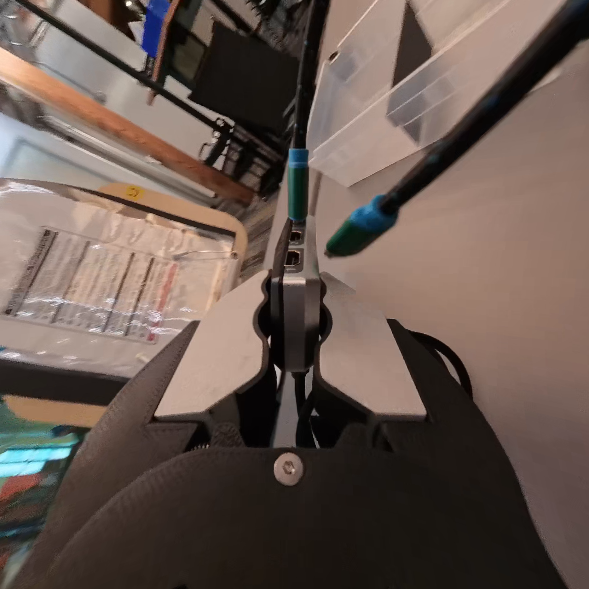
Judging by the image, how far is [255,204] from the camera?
9.888 ft

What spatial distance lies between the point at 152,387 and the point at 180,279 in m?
0.344

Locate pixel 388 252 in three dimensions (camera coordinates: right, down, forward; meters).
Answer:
(0.126, -0.057, 0.337)

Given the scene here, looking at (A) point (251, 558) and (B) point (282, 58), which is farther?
(B) point (282, 58)

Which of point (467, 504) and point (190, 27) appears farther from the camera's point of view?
point (190, 27)

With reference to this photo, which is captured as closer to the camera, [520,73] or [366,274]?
[520,73]

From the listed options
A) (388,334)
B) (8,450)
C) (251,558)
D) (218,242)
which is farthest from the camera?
(8,450)

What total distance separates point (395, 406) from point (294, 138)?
0.121 metres

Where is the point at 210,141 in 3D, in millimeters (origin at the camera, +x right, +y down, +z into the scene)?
(-1585, -2902, 4801)

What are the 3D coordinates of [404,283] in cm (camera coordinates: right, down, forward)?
(13.3, -1.4, 30.4)

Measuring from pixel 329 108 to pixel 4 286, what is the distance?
53.9 centimetres

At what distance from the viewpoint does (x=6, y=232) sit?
33.0 cm

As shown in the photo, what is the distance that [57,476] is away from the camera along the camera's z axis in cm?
367.5

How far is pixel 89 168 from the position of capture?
331.0 centimetres

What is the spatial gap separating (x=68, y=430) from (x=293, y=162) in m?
5.910

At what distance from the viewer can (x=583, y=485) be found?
0.160m

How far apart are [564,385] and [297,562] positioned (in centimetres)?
23.7

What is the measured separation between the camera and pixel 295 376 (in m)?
0.122

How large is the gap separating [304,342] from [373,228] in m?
0.051

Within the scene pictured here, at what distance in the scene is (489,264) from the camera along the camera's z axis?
23.8 cm

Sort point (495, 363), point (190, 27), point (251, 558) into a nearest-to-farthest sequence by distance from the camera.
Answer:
point (251, 558) → point (495, 363) → point (190, 27)

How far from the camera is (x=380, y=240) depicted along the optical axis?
35.4cm

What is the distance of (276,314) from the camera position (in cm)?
9.1
